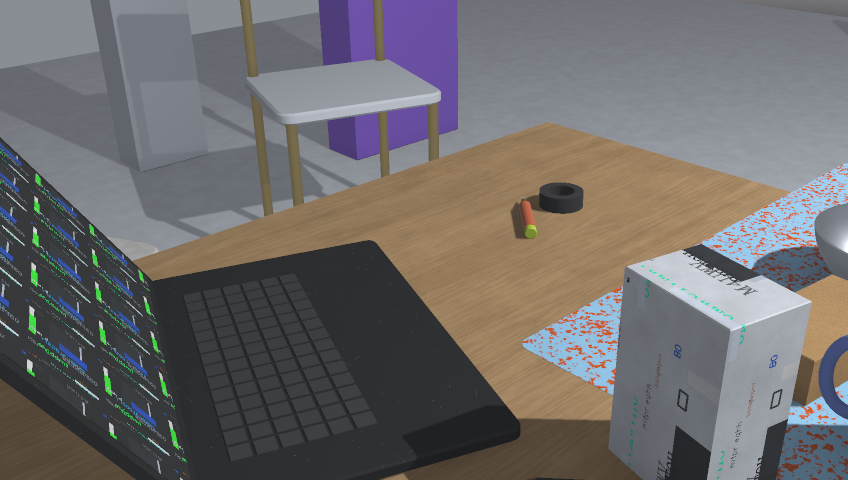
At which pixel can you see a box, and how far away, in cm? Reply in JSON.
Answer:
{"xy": [704, 368], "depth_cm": 51.7}

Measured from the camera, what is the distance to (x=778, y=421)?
55.3 centimetres

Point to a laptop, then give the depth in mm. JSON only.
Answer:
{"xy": [231, 355], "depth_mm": 733}

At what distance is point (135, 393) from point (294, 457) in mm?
122

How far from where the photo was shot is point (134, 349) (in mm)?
669

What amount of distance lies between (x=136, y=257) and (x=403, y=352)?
78.6cm

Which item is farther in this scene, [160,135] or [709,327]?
[160,135]

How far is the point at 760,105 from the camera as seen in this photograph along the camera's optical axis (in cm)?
355.1

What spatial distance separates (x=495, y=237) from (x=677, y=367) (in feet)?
1.435

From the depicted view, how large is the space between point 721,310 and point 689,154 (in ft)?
8.778

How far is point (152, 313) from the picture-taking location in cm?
78.0

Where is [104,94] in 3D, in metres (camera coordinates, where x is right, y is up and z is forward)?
(-1.473, 0.671, 3.922)

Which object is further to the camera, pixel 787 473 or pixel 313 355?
pixel 313 355

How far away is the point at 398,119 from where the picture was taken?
123.27 inches

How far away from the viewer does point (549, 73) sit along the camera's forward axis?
13.389 feet

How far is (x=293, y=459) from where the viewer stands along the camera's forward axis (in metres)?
0.612

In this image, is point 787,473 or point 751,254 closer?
point 787,473

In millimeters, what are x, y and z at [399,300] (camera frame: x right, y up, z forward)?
(-23, -58, 814)

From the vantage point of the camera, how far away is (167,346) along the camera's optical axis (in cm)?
75.0
